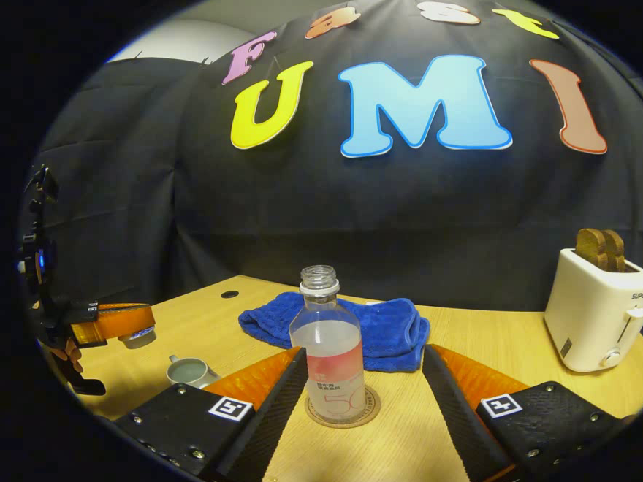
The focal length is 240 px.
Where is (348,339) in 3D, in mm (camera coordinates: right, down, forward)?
(18, 85, 162)

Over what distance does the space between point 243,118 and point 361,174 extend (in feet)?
1.63

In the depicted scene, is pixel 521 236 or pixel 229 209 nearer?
pixel 521 236

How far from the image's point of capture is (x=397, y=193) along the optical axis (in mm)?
449

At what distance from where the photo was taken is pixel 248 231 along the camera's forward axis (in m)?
0.73

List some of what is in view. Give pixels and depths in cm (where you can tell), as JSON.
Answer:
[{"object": "clear water bottle", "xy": [330, 347]}, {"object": "round coaster", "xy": [372, 405], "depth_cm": 20.5}, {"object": "white teapot", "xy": [190, 371], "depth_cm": 22.5}, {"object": "blue towel", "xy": [391, 329], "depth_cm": 31.9}, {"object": "white toaster", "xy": [595, 318]}, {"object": "small lid", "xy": [137, 338]}]

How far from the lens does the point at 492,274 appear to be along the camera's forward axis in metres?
0.36

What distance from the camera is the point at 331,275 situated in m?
0.17

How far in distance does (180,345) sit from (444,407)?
1.674ft

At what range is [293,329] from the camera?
0.566ft

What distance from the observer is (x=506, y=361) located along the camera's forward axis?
21.1cm

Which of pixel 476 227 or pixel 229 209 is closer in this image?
pixel 476 227

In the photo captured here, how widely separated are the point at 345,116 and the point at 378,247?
1.181 feet

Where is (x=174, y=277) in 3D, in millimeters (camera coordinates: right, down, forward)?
(-772, 193, 1018)

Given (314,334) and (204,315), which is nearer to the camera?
(314,334)

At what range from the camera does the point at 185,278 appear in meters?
1.07

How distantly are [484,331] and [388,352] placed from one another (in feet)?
0.65

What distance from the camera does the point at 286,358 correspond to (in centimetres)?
12.5
